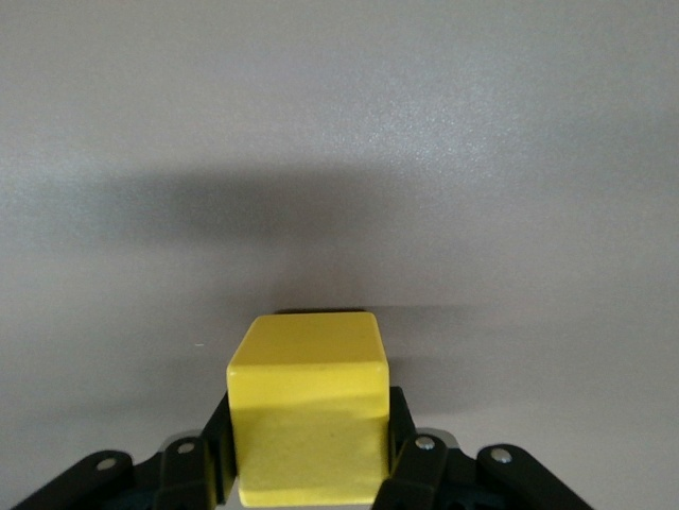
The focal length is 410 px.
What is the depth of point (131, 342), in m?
0.17
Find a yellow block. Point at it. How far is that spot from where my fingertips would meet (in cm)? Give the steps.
Where the fingertips would meet: pixel (315, 406), depth ≈ 16.4 cm
Yellow block: pixel (308, 374), depth ≈ 12.4 cm
Forward = object depth − fingertip depth = 12.4 − 16.4 = -4.0 cm
Right of the fingertips ≈ 0.1 cm
Down from the fingertips ≈ -2.4 cm
Straight-line distance = √(forward² + right² + down²) = √((-4.0)² + 0.1² + (-2.4)²) = 4.7 cm
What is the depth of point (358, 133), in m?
0.15
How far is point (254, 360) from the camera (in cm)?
12.8
